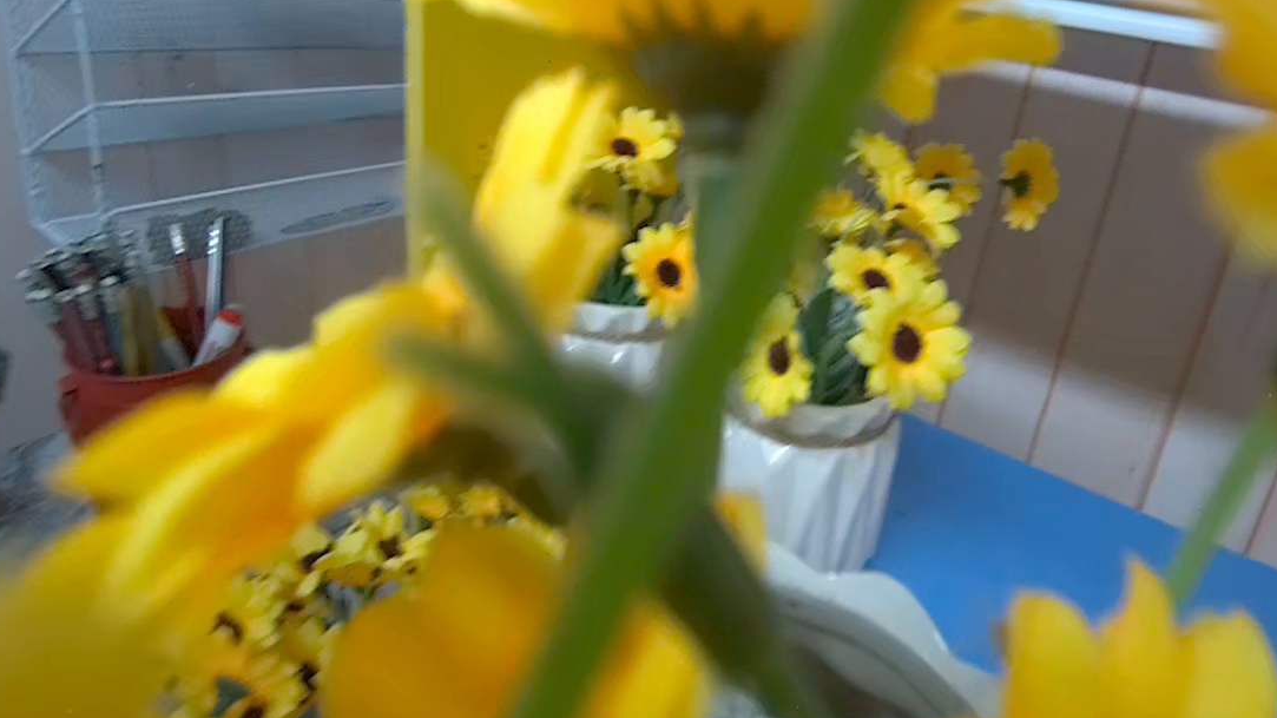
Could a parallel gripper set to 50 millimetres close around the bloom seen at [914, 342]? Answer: yes
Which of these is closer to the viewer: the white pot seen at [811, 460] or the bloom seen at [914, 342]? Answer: the bloom
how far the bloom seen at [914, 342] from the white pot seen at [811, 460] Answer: 78 millimetres
